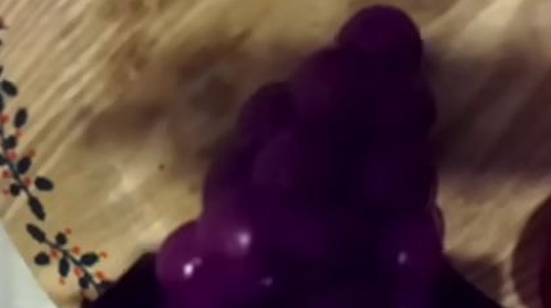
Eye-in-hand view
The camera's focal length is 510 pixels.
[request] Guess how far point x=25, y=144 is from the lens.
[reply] 0.162 meters.
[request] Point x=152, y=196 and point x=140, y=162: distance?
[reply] 0.012 meters.
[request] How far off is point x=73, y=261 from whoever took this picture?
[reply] 0.170 meters.
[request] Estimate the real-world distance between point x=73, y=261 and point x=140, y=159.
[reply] 0.048 meters.
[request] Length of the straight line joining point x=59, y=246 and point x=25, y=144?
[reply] 0.039 meters.
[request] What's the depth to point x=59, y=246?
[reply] 0.169 meters.
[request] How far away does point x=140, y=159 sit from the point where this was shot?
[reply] 0.158 meters.
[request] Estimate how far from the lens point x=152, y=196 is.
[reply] 0.160 meters.
